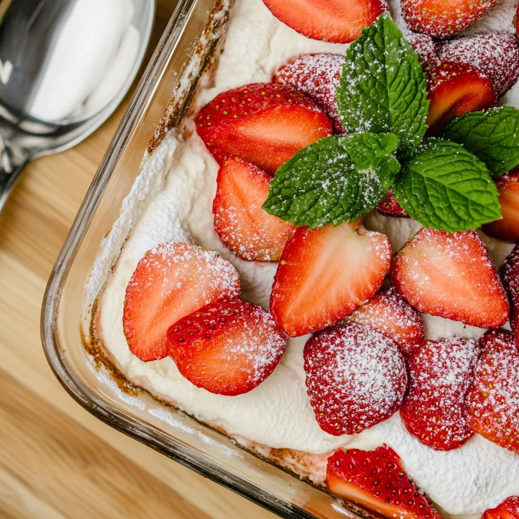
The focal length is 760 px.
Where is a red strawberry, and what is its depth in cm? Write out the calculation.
Location: (260, 124)
Opposite edges: (196, 127), (330, 122)
Apparent size = sqrt((330 - 196)^2 + (127 - 122)^2) = 134 px
True size ≈ 4.0 cm
Distance from the camera = focal length * true size / apparent size = 760 * 4.0 / 134 = 22.7 cm
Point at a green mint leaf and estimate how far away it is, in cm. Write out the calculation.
Location: (384, 86)
Opposite edges: (372, 24), (399, 158)
Apparent size = sqrt((399 - 372)^2 + (158 - 24)^2) = 137 px
True size ≈ 3.7 cm
Distance from the camera = focal length * true size / apparent size = 760 * 3.7 / 137 = 20.5 cm
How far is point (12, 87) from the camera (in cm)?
25.9
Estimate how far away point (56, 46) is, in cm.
25.9
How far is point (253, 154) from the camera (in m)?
0.230
